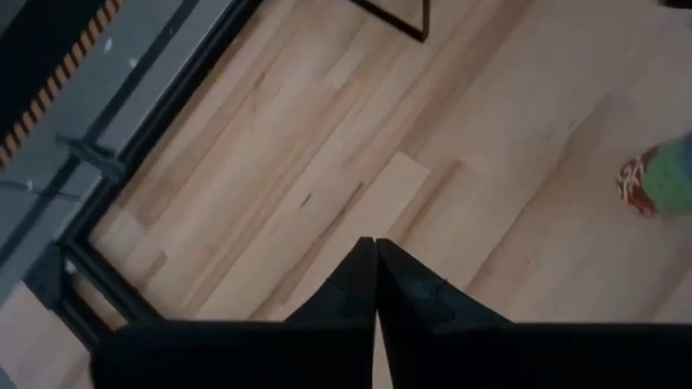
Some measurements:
Seen from the camera, pixel 52,318 lies at a depth of 0.424 meters.
Checking pixel 457,63 against pixel 431,299, the farther from the camera turns out to be pixel 457,63.
Relative to the camera, pixel 401,53 sits at a depth of 0.389 meters.
From pixel 401,53 to pixel 431,299 it is 0.372 meters.
Seen from the camera, pixel 266,28 lies at a depth of 0.429 meters.
From the viewpoint of this photo, pixel 588,75 is 0.346 meters away.
The camera sees pixel 228,26 at a depth of 0.423 meters.
